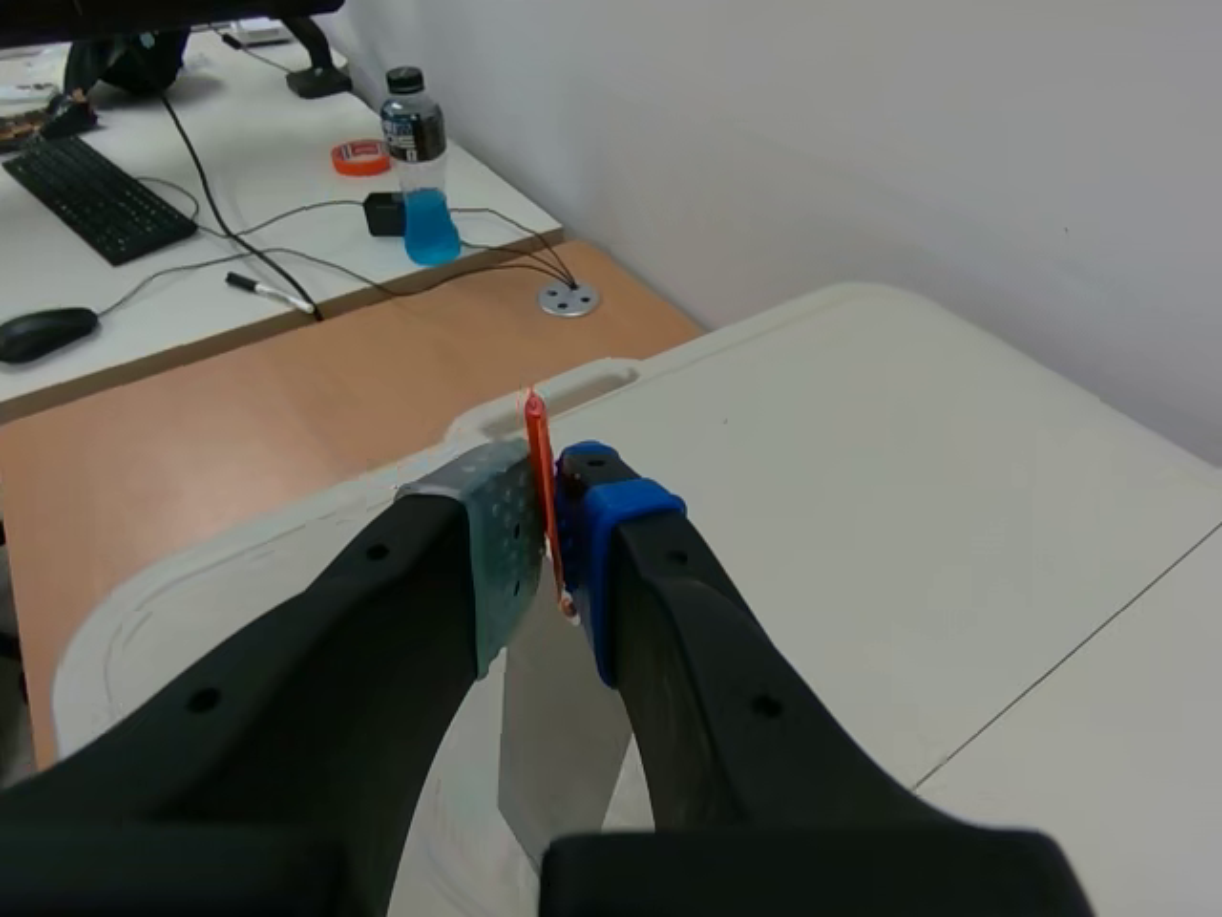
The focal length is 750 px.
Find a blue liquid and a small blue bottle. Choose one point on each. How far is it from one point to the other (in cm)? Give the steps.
Blue liquid: at (430, 234), depth: about 93.6 cm
Small blue bottle: at (413, 123), depth: about 82.1 cm
Difference in the image plane: about 9.0 cm
Depth difference = 93.6 - 82.1 = 11.5 cm
Straight-line distance = sqrt(difference in the image plane^2 + depth difference^2) = sqrt(9.0^2 + 11.5^2) = 14.6 cm
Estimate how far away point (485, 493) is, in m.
0.11
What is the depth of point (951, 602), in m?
0.35
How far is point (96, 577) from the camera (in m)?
0.61
